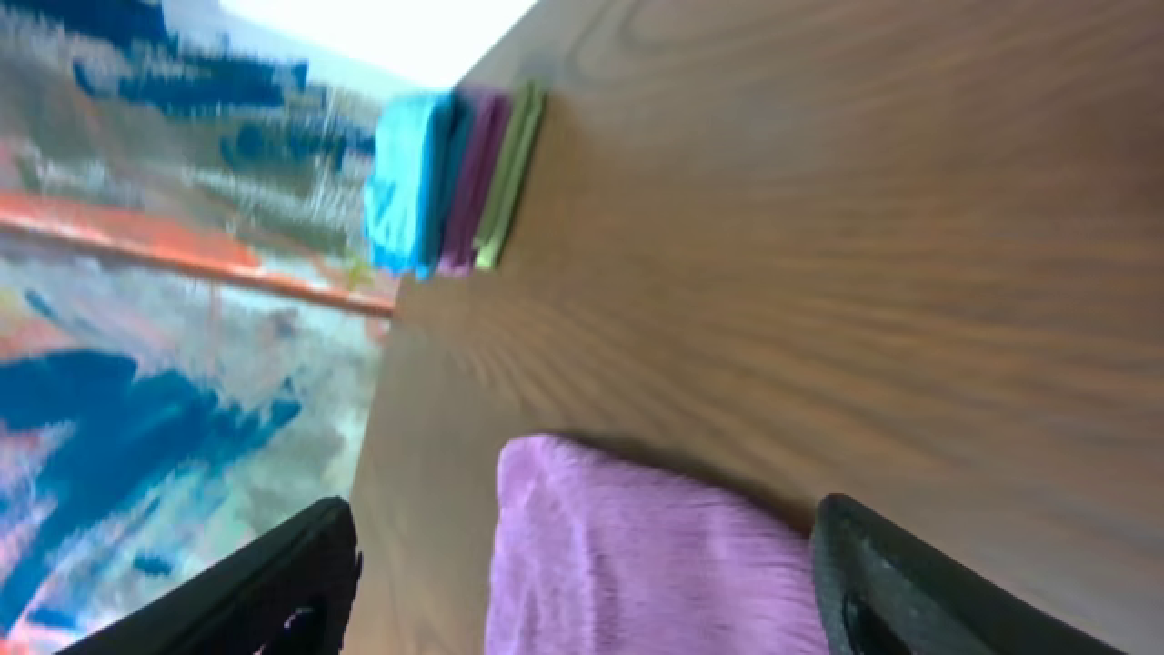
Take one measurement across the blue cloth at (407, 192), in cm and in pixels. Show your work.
Real span ≈ 14.9 cm
Opposite edges: (389, 270), (431, 93)
Apparent span = √((431 − 389)² + (270 − 93)²) = 182 px
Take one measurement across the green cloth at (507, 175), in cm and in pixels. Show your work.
Real span ≈ 15.5 cm
Opposite edges: (481, 269), (534, 83)
Apparent span = √((534 − 481)² + (269 − 83)²) = 193 px
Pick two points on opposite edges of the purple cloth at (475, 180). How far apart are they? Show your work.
Real span ≈ 14.9 cm
Opposite edges: (466, 274), (485, 89)
Apparent span = √((485 − 466)² + (274 − 89)²) = 186 px
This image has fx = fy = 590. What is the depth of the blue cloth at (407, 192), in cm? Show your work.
Depth = focal length × real span / apparent span = 590 × 14.9 / 182 = 48.3 cm
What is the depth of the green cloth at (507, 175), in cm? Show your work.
Depth = focal length × real span / apparent span = 590 × 15.5 / 193 = 47.4 cm
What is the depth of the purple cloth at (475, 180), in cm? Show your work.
Depth = focal length × real span / apparent span = 590 × 14.9 / 186 = 47.3 cm
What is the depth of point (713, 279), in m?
0.239
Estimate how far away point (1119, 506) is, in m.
0.114
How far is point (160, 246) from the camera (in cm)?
99.6
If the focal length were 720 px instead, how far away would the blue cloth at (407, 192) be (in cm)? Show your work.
Depth = focal length × real span / apparent span = 720 × 14.9 / 182 = 58.9 cm
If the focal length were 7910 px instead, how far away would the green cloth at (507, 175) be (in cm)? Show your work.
Depth = focal length × real span / apparent span = 7910 × 15.5 / 193 = 635.3 cm
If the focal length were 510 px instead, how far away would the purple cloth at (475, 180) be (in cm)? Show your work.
Depth = focal length × real span / apparent span = 510 × 14.9 / 186 = 40.9 cm
